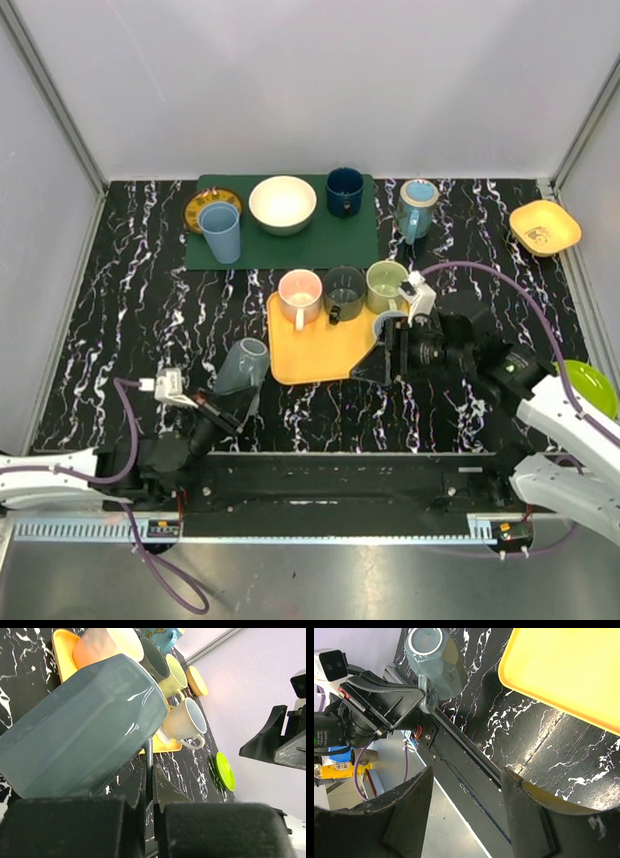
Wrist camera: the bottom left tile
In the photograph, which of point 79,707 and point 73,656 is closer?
point 79,707

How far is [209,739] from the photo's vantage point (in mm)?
740

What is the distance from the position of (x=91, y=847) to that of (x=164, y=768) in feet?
1.227

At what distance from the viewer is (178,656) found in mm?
852

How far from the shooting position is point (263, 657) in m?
0.765

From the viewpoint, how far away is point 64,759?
110 millimetres

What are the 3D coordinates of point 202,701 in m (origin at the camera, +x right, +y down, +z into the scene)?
(0.235, -0.208, 0.907)

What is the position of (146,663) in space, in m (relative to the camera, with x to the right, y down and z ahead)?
(-0.013, -0.145, 0.331)

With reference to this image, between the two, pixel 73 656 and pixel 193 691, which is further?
pixel 193 691

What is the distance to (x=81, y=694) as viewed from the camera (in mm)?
115

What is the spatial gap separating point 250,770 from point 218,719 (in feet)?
0.859

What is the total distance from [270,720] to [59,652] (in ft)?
1.184

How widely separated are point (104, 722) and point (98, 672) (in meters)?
0.033

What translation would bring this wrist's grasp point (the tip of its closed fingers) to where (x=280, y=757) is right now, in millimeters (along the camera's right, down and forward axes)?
(161, -3, 81)

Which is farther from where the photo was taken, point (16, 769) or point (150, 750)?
point (150, 750)

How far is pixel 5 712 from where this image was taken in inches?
7.96

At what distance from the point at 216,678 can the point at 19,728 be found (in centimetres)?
90.6

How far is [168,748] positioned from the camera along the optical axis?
449 mm

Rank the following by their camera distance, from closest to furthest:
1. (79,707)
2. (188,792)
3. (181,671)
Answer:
(188,792), (79,707), (181,671)

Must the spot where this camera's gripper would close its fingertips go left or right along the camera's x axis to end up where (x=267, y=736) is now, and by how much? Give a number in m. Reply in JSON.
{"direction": "right", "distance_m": 0.185}

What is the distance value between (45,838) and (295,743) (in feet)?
0.935

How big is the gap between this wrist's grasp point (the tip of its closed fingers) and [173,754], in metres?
0.317

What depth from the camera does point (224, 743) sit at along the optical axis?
2.708 ft

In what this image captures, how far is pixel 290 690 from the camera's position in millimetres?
699

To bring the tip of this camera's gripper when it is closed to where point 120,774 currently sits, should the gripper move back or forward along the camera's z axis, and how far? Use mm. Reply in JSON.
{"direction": "forward", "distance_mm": 150}

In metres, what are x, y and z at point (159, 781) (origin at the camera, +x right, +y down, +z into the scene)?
(0.003, 0.020, 0.101)

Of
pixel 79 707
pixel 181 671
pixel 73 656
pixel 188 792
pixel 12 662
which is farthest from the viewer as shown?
pixel 181 671
